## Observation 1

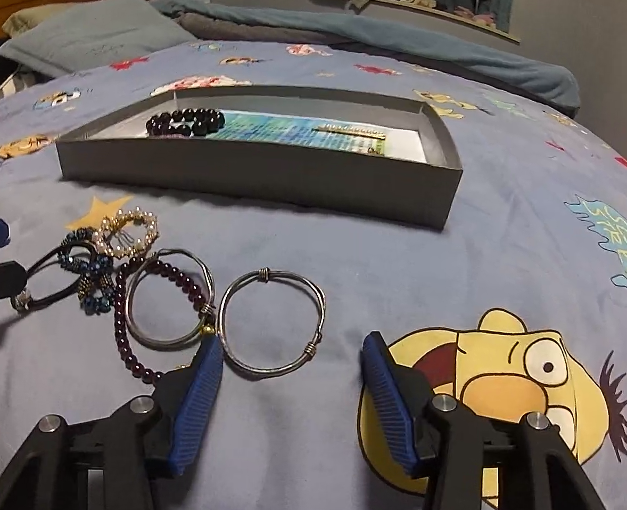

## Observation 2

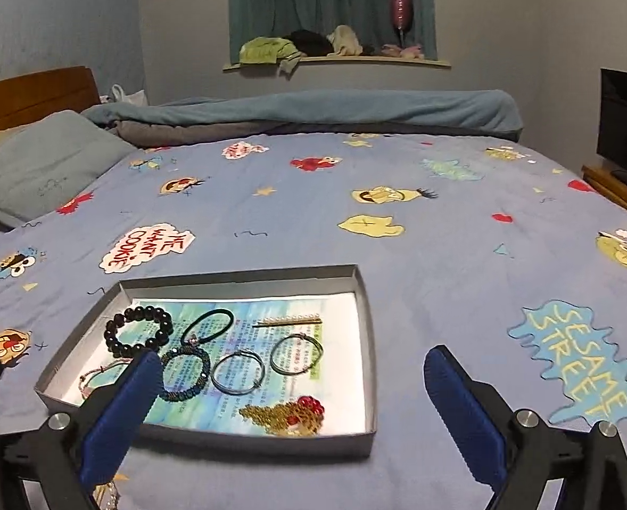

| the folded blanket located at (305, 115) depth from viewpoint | 44.5 inches |
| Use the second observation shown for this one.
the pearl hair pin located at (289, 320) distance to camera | 12.4 inches |
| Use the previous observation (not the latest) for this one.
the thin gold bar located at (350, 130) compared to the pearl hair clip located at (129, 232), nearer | The pearl hair clip |
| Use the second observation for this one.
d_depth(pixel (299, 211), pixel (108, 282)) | 6.0 inches |
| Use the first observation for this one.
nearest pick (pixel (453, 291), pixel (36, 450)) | Pixel (36, 450) |
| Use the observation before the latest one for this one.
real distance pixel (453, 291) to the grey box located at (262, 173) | 4.5 inches |
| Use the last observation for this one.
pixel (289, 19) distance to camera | 88.8 inches |
